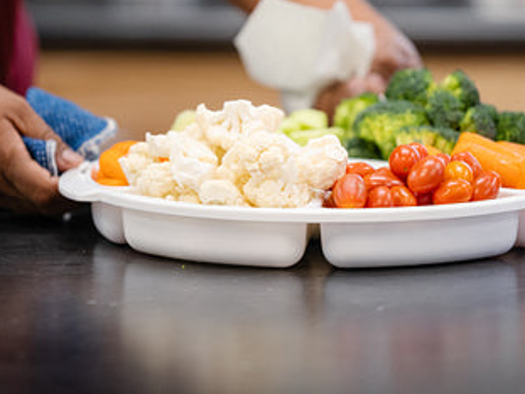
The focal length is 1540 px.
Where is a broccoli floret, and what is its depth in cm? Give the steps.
Pixel: (387, 122)
Edge pixels: (353, 134), (424, 109)
Apparent size = √((424 - 353)² + (134 - 109)²) = 75 px
True size ≈ 5.7 cm
Depth = focal length · true size / apparent size = 1540 · 5.7 / 75 = 117.0 cm
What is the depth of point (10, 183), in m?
1.14
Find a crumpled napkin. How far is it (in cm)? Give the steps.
Pixel: (303, 48)
Edge pixels: (233, 43), (373, 51)
Apparent size = √((373 - 233)² + (51 - 43)²) = 140 px
True size ≈ 12.7 cm
Depth = focal length · true size / apparent size = 1540 · 12.7 / 140 = 139.7 cm
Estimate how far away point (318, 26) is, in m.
1.40
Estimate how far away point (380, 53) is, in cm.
145.0
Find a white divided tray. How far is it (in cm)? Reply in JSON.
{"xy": [333, 224], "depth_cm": 100.0}
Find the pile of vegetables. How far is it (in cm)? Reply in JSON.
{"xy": [427, 115], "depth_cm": 119.4}
